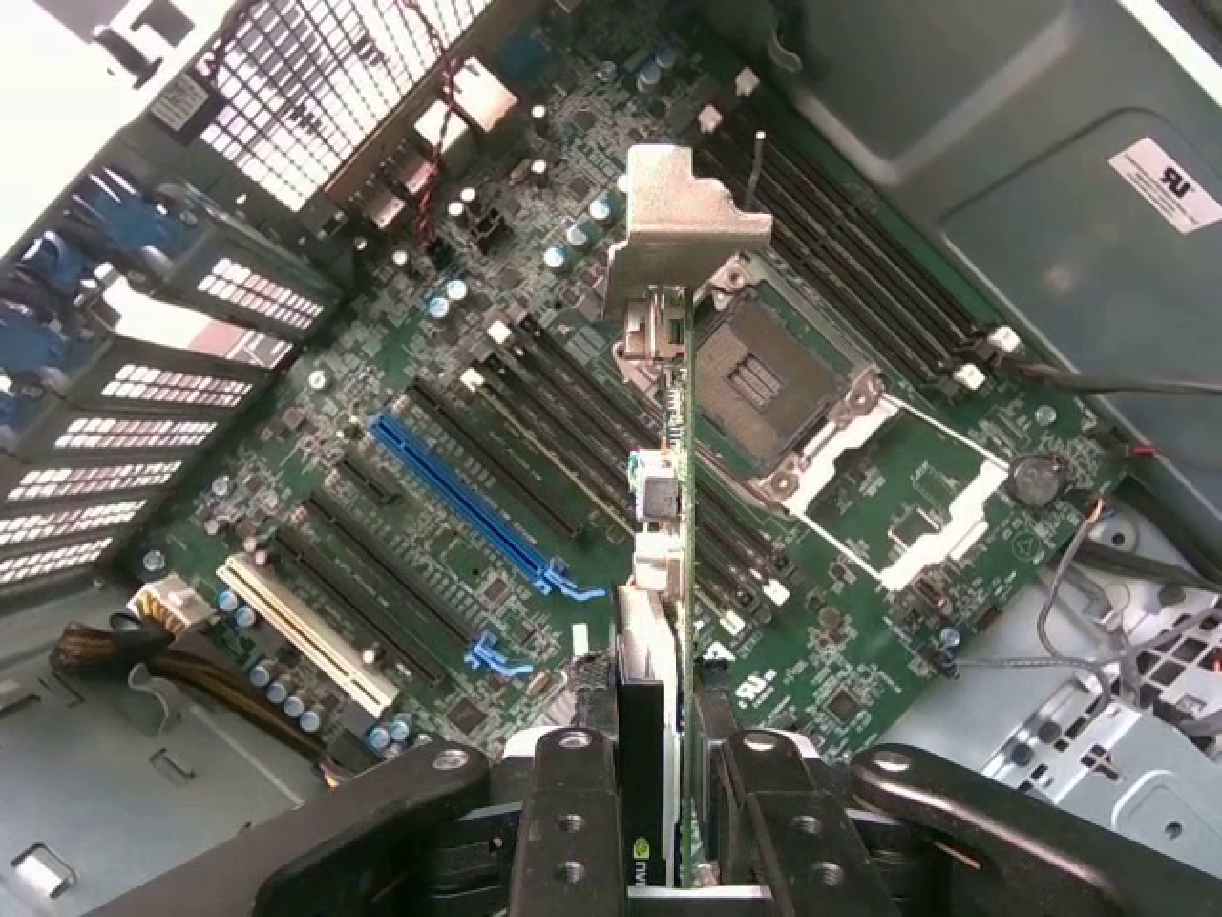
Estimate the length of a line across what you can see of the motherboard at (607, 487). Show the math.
True size ≈ 30.6 cm
Opposite edges: (372, 745), (876, 194)
Size in the image = sqrt((876 - 372)^2 + (745 - 194)^2) = 747 px
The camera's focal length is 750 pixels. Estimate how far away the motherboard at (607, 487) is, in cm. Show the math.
Depth = focal length * true size / size in the image = 750 * 30.6 / 747 = 30.7 cm
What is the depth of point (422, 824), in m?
0.10
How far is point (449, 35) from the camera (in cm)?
25.9
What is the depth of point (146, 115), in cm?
16.1
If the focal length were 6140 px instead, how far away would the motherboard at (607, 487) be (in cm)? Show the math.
Depth = focal length * true size / size in the image = 6140 * 30.6 / 747 = 251.5 cm
